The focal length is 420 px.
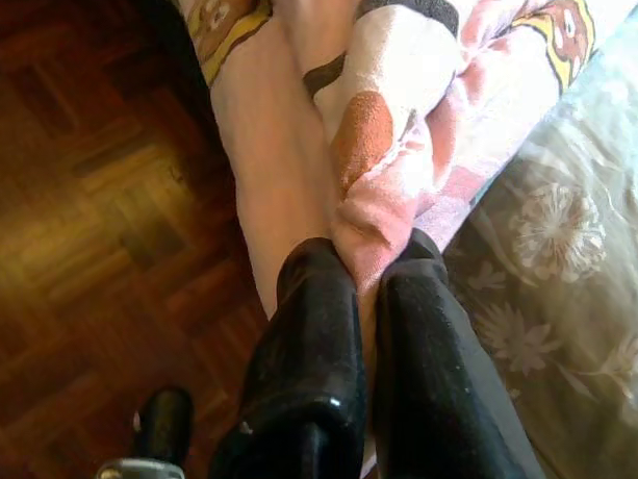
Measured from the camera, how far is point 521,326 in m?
0.382

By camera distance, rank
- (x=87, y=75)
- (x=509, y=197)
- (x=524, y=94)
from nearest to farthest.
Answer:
(x=524, y=94) → (x=509, y=197) → (x=87, y=75)

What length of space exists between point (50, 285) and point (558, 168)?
2.414 feet

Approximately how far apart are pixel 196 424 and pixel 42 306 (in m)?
0.312

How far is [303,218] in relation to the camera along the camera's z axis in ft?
0.329

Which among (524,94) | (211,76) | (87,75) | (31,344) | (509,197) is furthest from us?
(87,75)

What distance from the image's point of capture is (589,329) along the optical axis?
1.162ft

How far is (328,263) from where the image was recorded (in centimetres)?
7.2

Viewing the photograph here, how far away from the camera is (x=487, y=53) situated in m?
0.122

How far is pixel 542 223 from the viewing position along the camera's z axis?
34.8cm

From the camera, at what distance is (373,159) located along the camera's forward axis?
0.081m

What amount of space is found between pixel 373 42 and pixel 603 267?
35.8 cm

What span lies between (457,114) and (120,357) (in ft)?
2.318

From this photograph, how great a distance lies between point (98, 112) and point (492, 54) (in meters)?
0.911

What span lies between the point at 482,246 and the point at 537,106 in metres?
0.243

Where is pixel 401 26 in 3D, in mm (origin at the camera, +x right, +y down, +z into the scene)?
(18, -48, 92)

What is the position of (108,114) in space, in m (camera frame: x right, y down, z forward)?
(-0.436, -0.259, 0.853)

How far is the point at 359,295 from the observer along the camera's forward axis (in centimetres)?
7.3

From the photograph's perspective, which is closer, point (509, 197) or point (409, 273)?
point (409, 273)

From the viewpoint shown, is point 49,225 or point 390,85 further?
point 49,225

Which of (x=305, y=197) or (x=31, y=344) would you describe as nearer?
(x=305, y=197)

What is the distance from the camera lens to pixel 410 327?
6.3cm

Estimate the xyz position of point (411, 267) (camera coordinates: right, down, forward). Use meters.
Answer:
(0.016, 0.005, 0.074)
